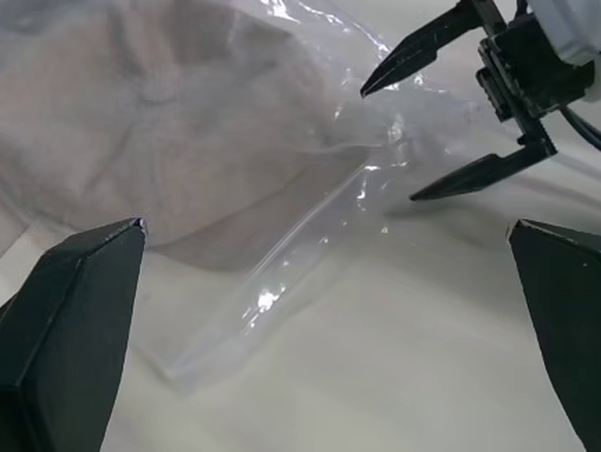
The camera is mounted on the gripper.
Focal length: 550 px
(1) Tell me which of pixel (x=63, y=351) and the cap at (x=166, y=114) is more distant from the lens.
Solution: The cap at (x=166, y=114), by depth.
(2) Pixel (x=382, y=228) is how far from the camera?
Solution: It's roughly 321 millimeters from the lens.
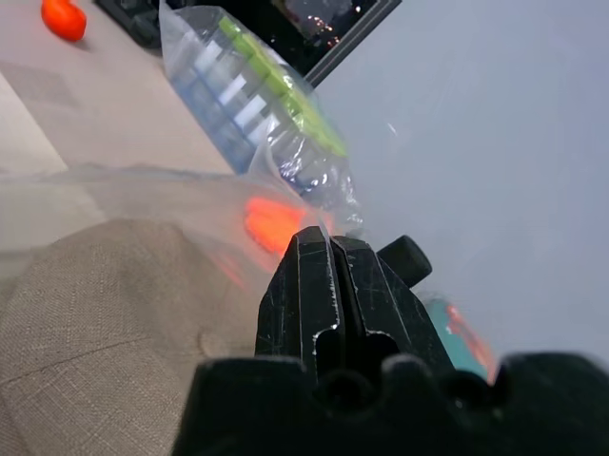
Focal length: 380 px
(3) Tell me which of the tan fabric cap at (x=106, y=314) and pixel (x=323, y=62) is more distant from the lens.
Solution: Pixel (x=323, y=62), by depth.
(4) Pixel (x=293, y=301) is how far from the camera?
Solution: It's roughly 66 millimeters from the lens.
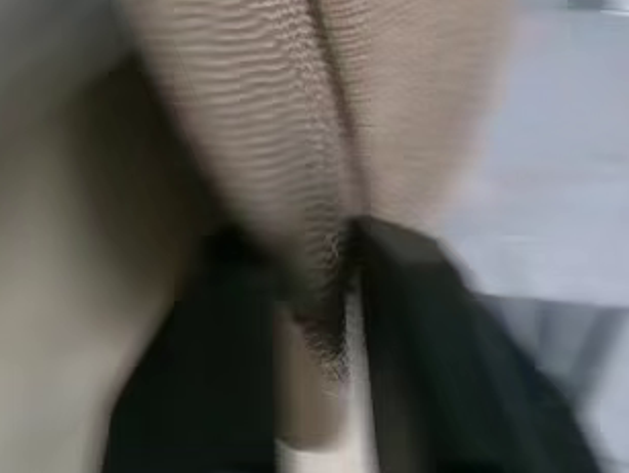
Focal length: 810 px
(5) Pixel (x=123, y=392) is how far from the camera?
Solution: It's roughly 72 millimeters from the lens.
